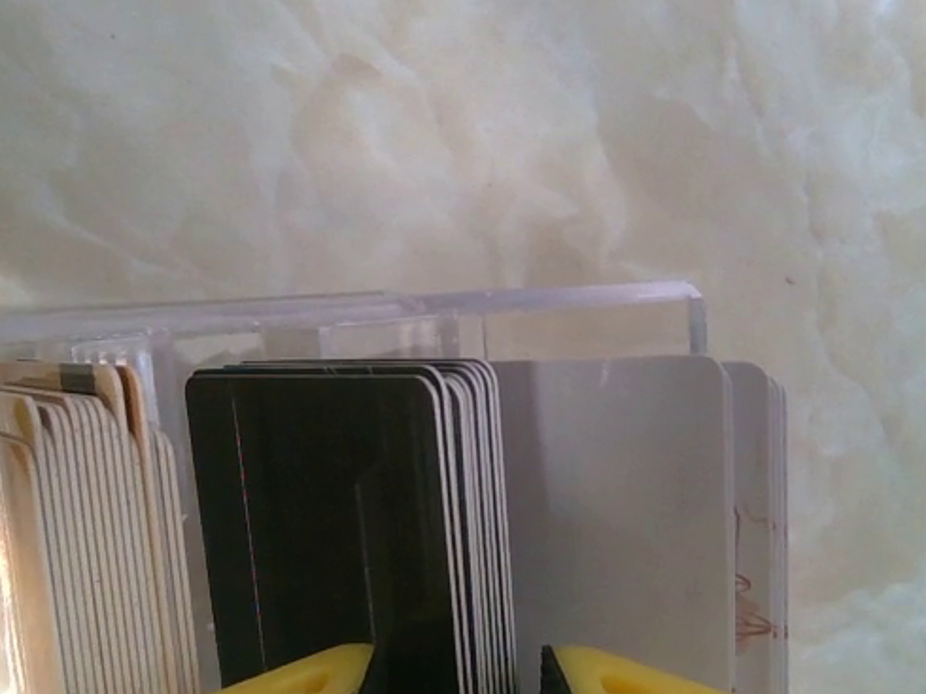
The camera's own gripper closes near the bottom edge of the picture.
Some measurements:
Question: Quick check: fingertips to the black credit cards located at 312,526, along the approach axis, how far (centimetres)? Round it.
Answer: 1

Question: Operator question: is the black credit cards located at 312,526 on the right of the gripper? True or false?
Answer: false

